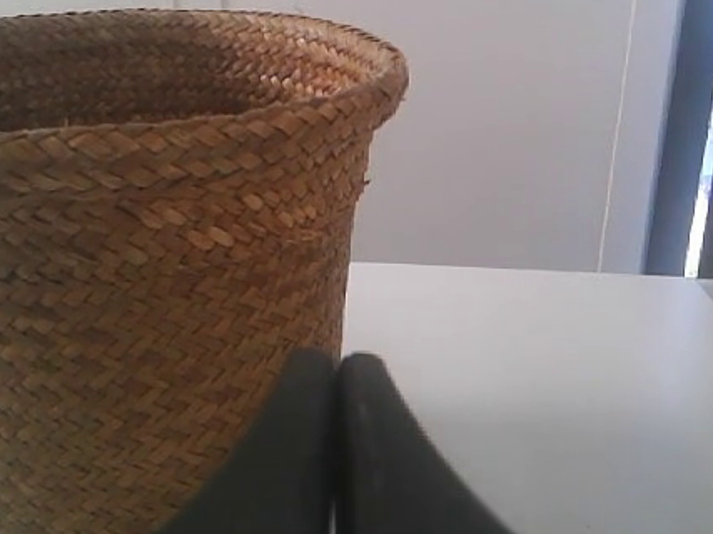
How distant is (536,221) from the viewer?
1.109 m

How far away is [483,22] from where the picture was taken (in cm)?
102.5

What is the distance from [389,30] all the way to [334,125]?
31.19 inches

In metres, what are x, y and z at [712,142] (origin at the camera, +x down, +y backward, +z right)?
(-0.157, -1.042, 0.446)

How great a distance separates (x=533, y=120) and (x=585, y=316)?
0.466 metres

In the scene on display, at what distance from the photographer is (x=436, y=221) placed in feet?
3.679

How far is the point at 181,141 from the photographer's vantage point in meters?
0.249

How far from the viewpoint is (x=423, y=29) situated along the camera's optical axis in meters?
1.034

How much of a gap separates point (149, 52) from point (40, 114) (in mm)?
71

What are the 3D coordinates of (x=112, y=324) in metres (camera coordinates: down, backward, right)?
(0.020, -0.295, -0.087)

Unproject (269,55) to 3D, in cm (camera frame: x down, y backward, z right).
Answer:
(-11.9, -45.5, -4.9)

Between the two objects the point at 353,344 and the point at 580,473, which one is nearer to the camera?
the point at 580,473

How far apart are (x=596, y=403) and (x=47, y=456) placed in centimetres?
34.8

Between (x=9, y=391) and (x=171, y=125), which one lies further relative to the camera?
(x=9, y=391)

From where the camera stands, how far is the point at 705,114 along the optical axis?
103.7 cm

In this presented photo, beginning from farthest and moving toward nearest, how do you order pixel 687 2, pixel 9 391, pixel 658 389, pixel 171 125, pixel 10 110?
pixel 687 2
pixel 658 389
pixel 10 110
pixel 9 391
pixel 171 125

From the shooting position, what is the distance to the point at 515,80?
1.046 metres

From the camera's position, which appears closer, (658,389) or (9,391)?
(9,391)

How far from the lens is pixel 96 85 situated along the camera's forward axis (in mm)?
470

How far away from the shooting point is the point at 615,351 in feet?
1.990

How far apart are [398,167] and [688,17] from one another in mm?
401

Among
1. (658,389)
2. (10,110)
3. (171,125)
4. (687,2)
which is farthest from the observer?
(687,2)

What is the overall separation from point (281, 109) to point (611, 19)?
854 mm
